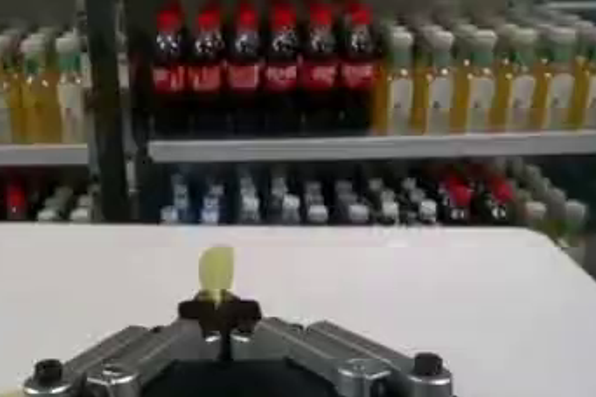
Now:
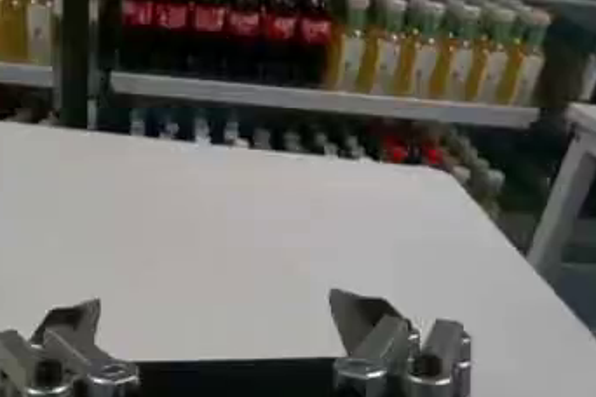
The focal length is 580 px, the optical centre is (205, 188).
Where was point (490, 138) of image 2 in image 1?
[562, 163]
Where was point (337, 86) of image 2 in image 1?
[388, 130]
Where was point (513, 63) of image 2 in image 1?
[580, 84]
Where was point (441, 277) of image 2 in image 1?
[567, 383]
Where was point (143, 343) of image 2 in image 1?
out of view
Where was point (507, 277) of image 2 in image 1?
out of view
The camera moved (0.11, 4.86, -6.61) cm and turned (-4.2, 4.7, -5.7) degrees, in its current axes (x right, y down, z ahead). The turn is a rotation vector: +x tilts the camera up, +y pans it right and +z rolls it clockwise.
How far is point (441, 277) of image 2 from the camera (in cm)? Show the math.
Match in image 1: (567, 383)
Lens distortion: small
With the camera's turn undone = (567, 383) rotated by (4.2, -4.7, 5.7) degrees = (479, 360)
Shift in y = 360 - 277 = 83 px
Pixels from centre = 360 - 188 = 172 px
Depth = (focal length · move down - pixels from centre · move ahead) / shift = (580 · 4.86 - 172 · (-6.61)) / 83 = (2818.8 - (-1136.92)) / 83 = 3955.72 / 83 = 47.7 cm
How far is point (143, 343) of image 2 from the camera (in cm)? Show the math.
Match in image 1: out of view, so can't triangulate
Depth ≈ 35.9 cm
